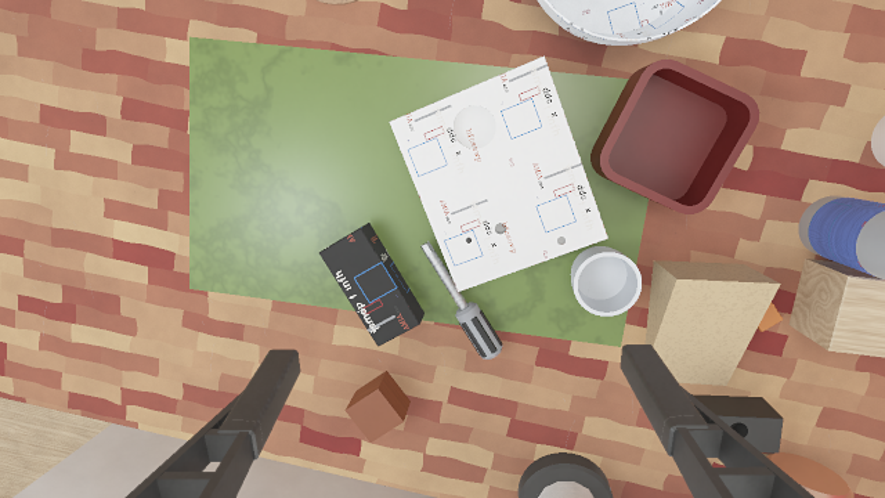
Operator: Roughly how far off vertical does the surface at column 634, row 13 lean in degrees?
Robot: approx. 90 deg
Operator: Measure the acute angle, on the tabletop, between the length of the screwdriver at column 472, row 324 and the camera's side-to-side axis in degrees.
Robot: approx. 58 deg
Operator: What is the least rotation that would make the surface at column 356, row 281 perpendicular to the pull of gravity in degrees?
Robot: approx. 0 deg
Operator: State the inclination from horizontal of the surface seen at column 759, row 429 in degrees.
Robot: approx. 0 deg
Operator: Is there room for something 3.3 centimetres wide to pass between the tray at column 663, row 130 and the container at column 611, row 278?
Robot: yes
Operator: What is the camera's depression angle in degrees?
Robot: approx. 77 deg
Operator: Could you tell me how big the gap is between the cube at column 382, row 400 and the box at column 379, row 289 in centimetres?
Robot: approx. 3.7 centimetres
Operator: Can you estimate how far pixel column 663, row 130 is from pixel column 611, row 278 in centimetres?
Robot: approx. 13.2 centimetres
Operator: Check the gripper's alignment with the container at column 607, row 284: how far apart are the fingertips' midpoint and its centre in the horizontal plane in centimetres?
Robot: approx. 12.0 centimetres
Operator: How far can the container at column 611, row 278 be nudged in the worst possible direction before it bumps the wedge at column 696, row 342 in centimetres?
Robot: approx. 1.9 centimetres
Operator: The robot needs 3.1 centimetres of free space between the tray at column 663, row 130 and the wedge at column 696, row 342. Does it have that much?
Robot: yes
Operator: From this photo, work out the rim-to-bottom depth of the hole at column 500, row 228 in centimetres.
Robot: approx. 1.2 centimetres
